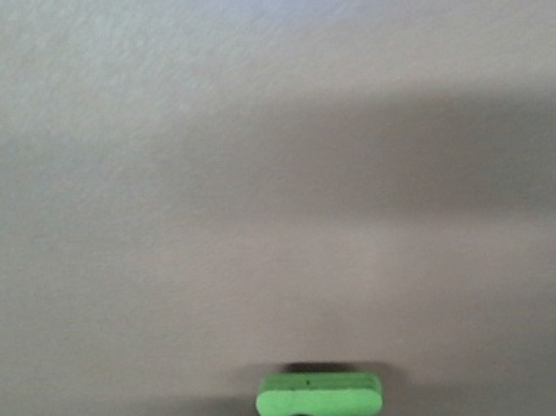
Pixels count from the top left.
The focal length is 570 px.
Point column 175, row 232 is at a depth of 158 millimetres.
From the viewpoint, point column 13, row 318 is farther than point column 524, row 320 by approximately 24 millimetres.
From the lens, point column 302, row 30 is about 142 millimetres away.
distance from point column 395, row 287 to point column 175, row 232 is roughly 62 millimetres
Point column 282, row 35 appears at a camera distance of 143 millimetres.
